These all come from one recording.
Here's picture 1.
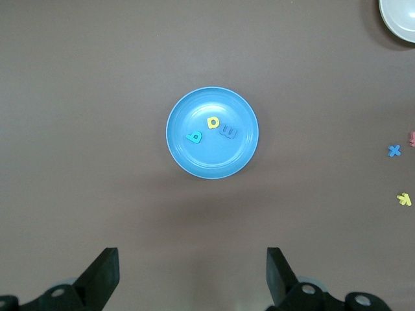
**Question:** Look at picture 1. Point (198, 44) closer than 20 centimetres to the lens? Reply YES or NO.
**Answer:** NO

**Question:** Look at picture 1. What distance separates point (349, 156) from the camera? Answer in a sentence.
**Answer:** The distance from the camera to point (349, 156) is 57.2 centimetres.

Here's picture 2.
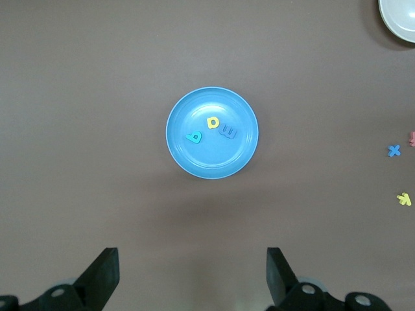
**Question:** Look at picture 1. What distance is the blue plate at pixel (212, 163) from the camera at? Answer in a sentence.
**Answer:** The distance between the lens and the blue plate at pixel (212, 163) is 56.4 centimetres.

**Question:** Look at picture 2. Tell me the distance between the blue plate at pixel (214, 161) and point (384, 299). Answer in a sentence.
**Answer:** The vector from the blue plate at pixel (214, 161) to point (384, 299) has a length of 56.2 centimetres.

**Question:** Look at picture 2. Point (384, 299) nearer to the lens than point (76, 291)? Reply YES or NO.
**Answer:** NO

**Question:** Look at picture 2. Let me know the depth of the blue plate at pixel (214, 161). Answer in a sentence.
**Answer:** The camera sees the blue plate at pixel (214, 161) at a depth of 56.3 centimetres.

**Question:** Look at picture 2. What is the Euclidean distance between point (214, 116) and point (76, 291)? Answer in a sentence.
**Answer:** Going straight from point (214, 116) to point (76, 291) covers 47.0 centimetres.

